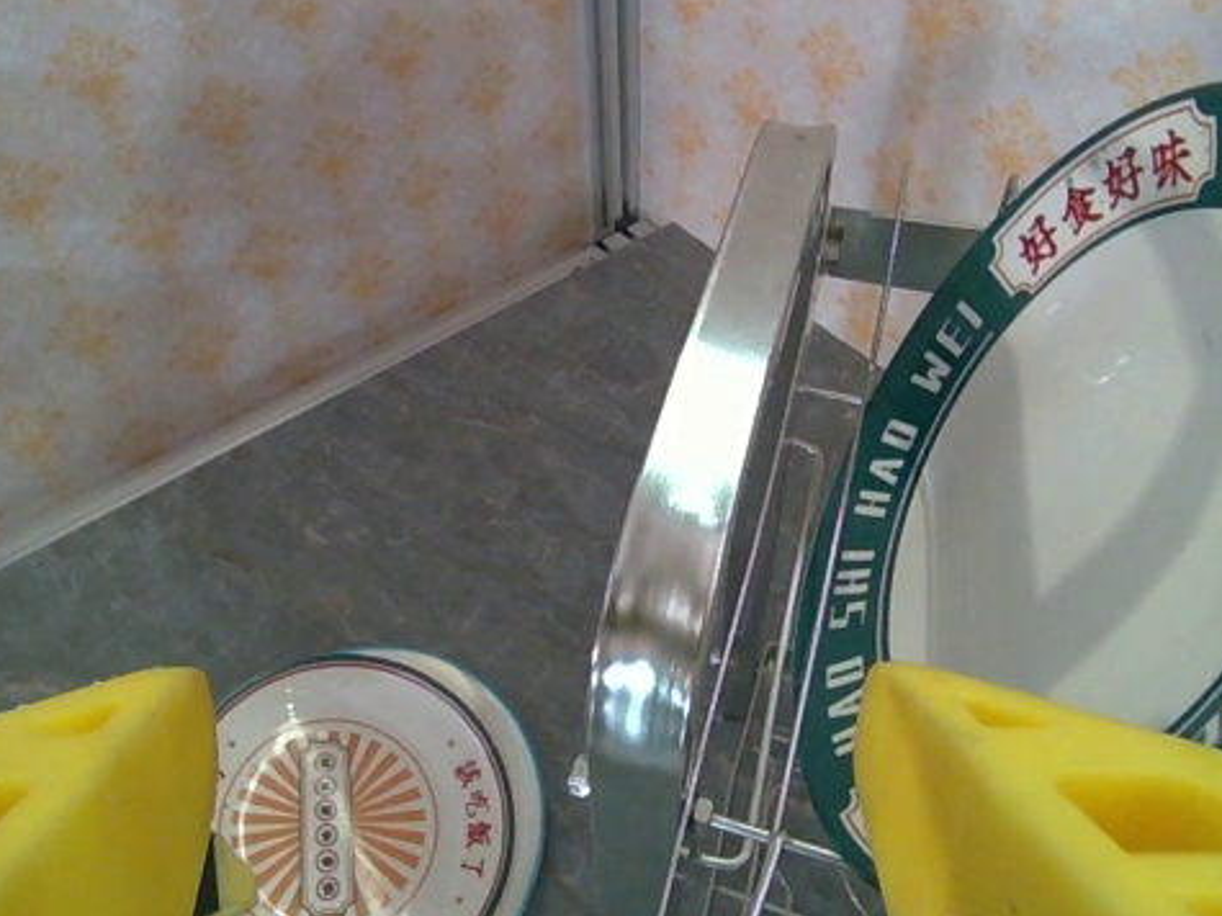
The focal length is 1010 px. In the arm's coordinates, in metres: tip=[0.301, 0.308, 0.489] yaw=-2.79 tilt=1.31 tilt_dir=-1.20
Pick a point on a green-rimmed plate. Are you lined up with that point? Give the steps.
Green-rimmed plate: pixel (1112, 500)
Going straight down, the gripper lands: below the image
Offset right in the image ≈ 0.112 m
Offset up in the image ≈ 0.082 m
Image right, in the arm's axes = (cos(yaw), sin(yaw)) = (cos(-2.79), sin(-2.79)) = (-0.939, -0.344)
Image up, in the arm's axes = (-sin(yaw), cos(yaw)) = (0.344, -0.939)
Move = offset right · image right + offset up · image up = 0.112 · (-0.939, -0.344) + 0.082 · (0.344, -0.939) = (-0.077, -0.116) m
Goal = tip + move = (0.301, 0.308) + (-0.077, -0.116) = (0.224, 0.192) m
Length of the move = √((-0.077)² + (-0.116)²) = 0.139 m
Lined up (within 0.02 m)? 0.139 ≥ 0.02, so no
